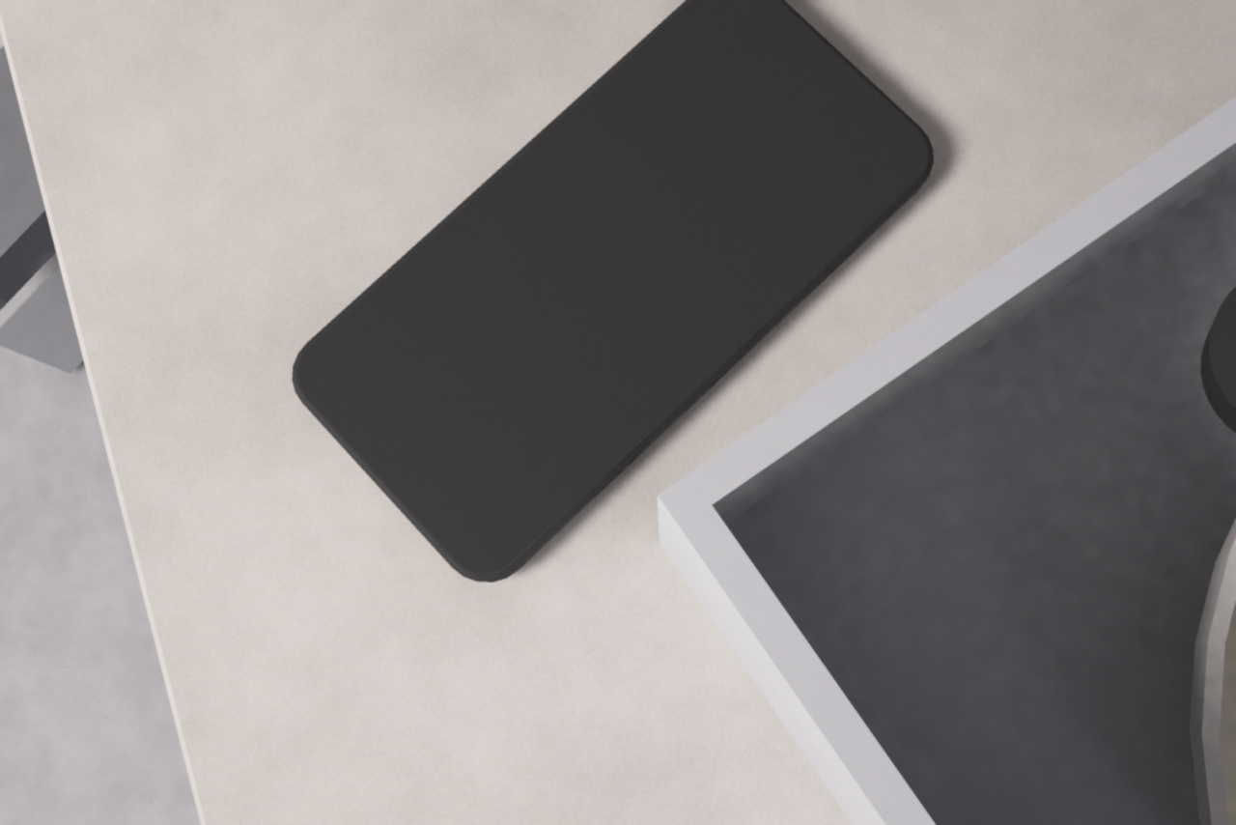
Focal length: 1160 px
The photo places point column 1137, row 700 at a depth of 10.5 inches.
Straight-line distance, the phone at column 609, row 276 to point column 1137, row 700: 6.2 inches.
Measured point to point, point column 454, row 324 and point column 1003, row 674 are 6.1 inches apart.
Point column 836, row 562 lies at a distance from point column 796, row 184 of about 3.6 inches.
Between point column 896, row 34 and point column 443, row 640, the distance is 7.5 inches.
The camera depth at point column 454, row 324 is 11.1 inches.
